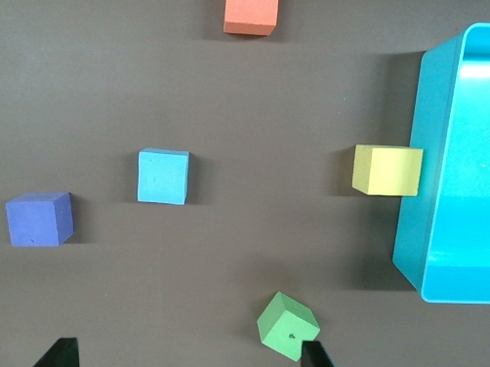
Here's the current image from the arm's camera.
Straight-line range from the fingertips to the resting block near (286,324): 38 cm.
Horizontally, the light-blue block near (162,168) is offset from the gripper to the left.
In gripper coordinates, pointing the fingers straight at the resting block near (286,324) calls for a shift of 11 cm right and 14 cm down.
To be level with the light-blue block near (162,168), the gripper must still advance 32 cm.
